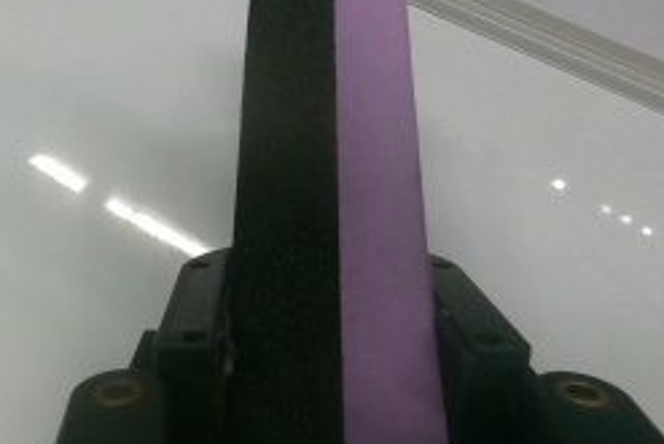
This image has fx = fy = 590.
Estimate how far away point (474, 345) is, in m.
0.073
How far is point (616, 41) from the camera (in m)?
0.185
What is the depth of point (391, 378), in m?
0.081
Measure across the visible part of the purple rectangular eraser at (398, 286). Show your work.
Actual span ≈ 1.3 cm
Opposite edges: (342, 290), (430, 285)
Span in pixels = √((430 - 342)² + (290 - 285)²) = 88 px
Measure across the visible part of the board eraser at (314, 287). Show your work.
Actual span ≈ 3.0 cm
Opposite edges: (229, 287), (431, 287)
Span in pixels = 431 - 229 = 202 px
